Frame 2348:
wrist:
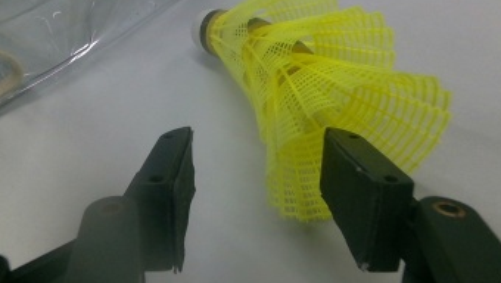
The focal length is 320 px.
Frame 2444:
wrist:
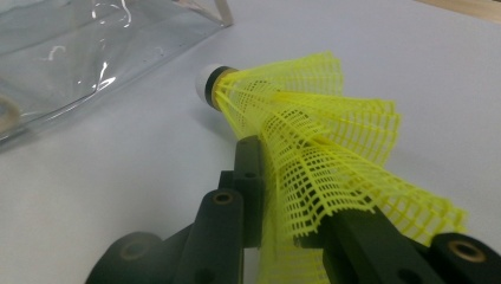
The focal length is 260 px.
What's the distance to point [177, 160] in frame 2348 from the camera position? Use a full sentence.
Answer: Seen from the camera, point [177, 160] in frame 2348 lies at a depth of 83 mm.
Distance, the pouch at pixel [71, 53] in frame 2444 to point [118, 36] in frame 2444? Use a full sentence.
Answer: The pouch at pixel [71, 53] in frame 2444 and point [118, 36] in frame 2444 are 42 mm apart.
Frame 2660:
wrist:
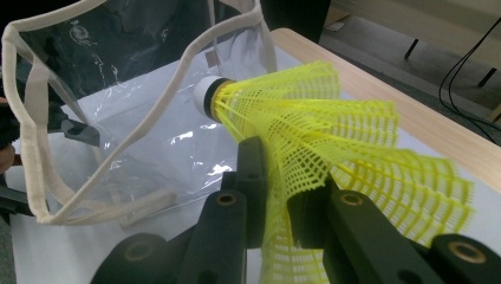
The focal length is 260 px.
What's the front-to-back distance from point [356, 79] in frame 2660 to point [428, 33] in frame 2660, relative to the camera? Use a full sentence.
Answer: Compared with point [356, 79] in frame 2660, point [428, 33] in frame 2660 is farther from the lens by 785 mm.
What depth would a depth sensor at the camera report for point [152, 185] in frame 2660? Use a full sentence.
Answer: The estimated depth of point [152, 185] in frame 2660 from the camera is 331 mm.
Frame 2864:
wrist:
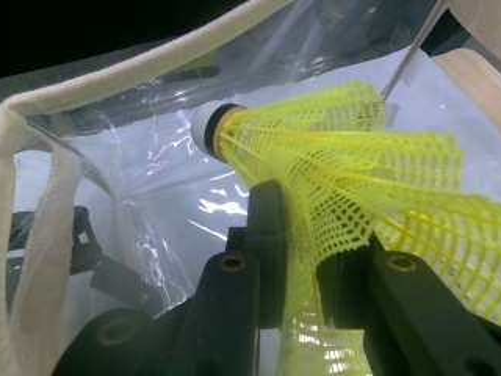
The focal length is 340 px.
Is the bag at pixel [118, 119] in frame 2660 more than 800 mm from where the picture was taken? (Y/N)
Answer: N
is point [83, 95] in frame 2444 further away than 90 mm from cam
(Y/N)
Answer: Y
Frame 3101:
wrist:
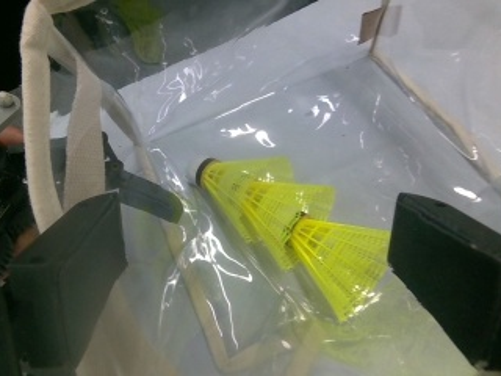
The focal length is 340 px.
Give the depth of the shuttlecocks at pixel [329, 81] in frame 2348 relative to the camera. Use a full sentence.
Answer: The range from the camera to the shuttlecocks at pixel [329, 81] in frame 2348 is 118 mm.
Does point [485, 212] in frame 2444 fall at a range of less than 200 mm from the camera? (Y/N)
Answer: Y
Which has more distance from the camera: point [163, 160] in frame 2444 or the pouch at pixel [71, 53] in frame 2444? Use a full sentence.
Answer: Of the pouch at pixel [71, 53] in frame 2444 and point [163, 160] in frame 2444, the one with the larger depth is the pouch at pixel [71, 53] in frame 2444.
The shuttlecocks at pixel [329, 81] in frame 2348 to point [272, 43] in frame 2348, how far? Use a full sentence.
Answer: The estimated distance from point [272, 43] in frame 2348 to the shuttlecocks at pixel [329, 81] in frame 2348 is 32 mm.
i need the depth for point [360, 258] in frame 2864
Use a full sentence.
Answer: The camera is separated from point [360, 258] in frame 2864 by 74 mm.
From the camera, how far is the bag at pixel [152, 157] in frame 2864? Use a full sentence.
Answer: The bag at pixel [152, 157] in frame 2864 has a depth from the camera of 321 mm.
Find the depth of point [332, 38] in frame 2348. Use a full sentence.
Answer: The distance from the camera to point [332, 38] in frame 2348 is 145 mm.
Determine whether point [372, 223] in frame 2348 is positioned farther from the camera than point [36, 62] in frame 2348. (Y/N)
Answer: N
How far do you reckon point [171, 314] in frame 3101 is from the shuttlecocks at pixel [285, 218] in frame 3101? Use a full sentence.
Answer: Between point [171, 314] in frame 3101 and the shuttlecocks at pixel [285, 218] in frame 3101, the distance is 109 mm.
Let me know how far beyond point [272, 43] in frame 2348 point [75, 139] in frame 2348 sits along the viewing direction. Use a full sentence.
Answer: From the viewpoint, point [75, 139] in frame 2348 is farther than point [272, 43] in frame 2348 by approximately 38 mm.
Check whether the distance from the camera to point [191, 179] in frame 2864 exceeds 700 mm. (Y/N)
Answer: N
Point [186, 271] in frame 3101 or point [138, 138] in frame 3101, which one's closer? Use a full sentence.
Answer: Measured from the camera, the closer of point [138, 138] in frame 3101 and point [186, 271] in frame 3101 is point [186, 271] in frame 3101.
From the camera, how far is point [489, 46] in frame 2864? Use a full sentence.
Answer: The image puts point [489, 46] in frame 2864 at a depth of 182 mm.
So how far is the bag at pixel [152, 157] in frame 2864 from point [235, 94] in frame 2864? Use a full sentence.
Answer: The Euclidean distance from the bag at pixel [152, 157] in frame 2864 to point [235, 94] in frame 2864 measures 114 mm.
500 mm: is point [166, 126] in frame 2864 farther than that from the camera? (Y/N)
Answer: N
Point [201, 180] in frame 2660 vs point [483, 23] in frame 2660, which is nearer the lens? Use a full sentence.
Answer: Of point [201, 180] in frame 2660 and point [483, 23] in frame 2660, the shallower in depth is point [201, 180] in frame 2660.
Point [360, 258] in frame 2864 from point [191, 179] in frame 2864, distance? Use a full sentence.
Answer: The segment joining point [360, 258] in frame 2864 and point [191, 179] in frame 2864 has a length of 248 mm.
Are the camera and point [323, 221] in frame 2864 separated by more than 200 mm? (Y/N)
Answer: N
